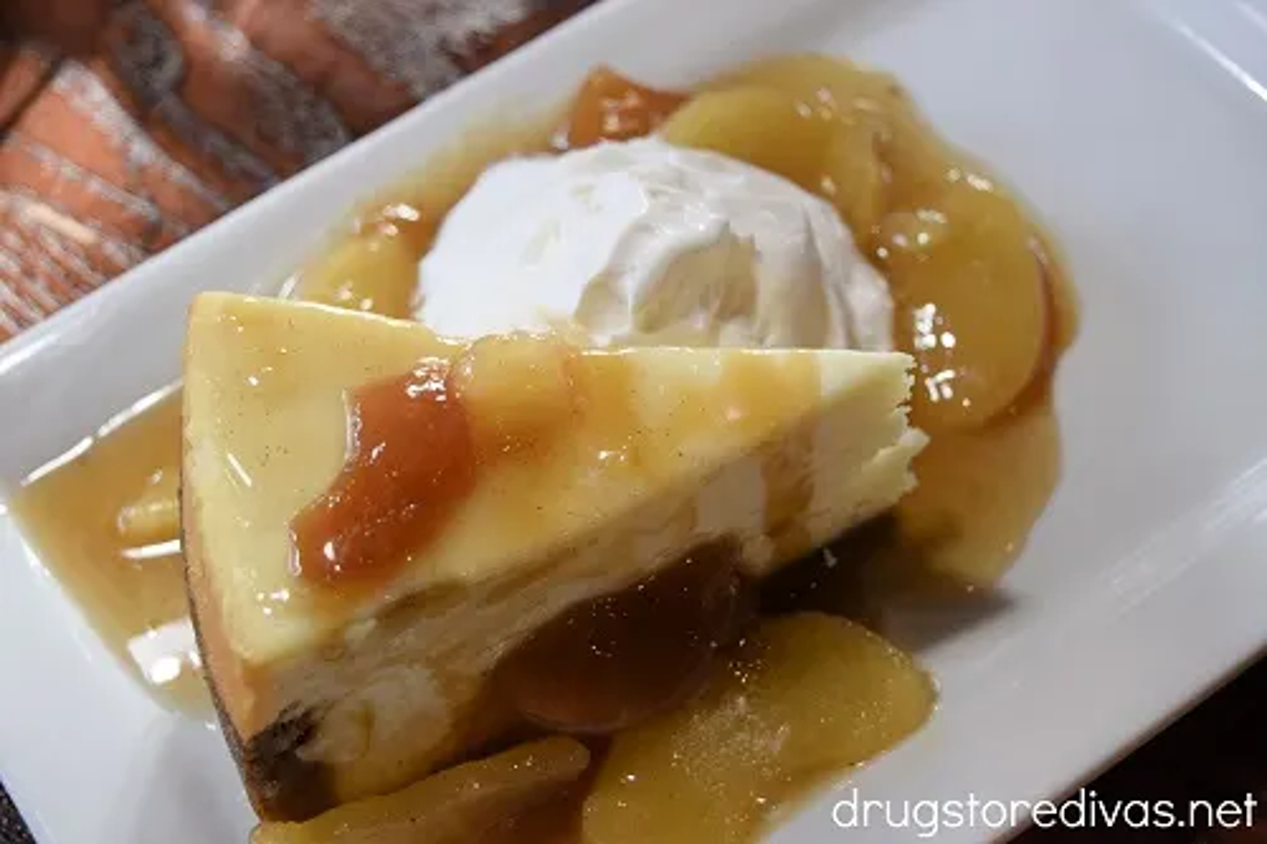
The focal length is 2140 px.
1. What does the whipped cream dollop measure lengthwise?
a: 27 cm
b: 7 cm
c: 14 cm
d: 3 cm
b
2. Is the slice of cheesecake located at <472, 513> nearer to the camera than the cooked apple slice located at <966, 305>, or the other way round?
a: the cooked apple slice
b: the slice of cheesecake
b
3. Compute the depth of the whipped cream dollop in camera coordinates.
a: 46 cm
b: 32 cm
b
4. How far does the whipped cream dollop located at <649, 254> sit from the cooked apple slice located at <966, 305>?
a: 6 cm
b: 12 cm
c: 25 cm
a
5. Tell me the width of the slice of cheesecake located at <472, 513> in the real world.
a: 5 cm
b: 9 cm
a
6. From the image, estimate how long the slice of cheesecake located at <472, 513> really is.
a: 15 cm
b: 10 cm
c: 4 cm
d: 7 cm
b
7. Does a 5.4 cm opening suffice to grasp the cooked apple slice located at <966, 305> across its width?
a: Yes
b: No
a
